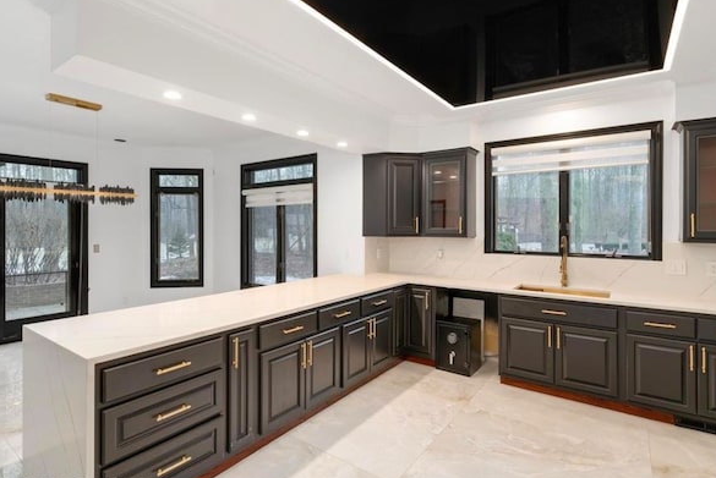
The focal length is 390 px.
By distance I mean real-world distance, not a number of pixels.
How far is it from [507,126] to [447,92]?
108 cm

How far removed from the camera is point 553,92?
3.35 metres

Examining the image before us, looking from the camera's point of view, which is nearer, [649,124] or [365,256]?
[649,124]

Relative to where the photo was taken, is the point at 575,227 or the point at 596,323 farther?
the point at 575,227

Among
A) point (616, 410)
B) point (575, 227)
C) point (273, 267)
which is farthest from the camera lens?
point (273, 267)

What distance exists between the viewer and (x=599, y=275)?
3649 millimetres

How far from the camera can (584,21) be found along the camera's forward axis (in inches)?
85.5

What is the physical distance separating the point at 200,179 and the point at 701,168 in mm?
5924

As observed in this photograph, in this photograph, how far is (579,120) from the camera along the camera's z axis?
3695 mm

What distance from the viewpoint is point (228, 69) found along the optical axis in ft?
8.24

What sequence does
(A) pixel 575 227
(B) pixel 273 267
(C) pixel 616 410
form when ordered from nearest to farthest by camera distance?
1. (C) pixel 616 410
2. (A) pixel 575 227
3. (B) pixel 273 267

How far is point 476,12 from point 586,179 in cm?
235

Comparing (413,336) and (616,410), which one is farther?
(413,336)

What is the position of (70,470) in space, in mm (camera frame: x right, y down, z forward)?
(-1311, 1054, 1738)

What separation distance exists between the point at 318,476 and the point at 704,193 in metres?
3.36

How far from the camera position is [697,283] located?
3.22 meters

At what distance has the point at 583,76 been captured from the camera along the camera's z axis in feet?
9.80

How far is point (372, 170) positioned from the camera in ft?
14.2

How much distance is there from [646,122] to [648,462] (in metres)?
2.65

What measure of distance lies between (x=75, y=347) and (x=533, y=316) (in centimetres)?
322

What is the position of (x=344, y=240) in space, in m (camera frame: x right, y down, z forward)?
(-0.16, 0.02, 4.60)

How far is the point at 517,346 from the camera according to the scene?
3.45 metres

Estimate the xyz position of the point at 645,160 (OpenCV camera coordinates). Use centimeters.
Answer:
(246, -67, 345)
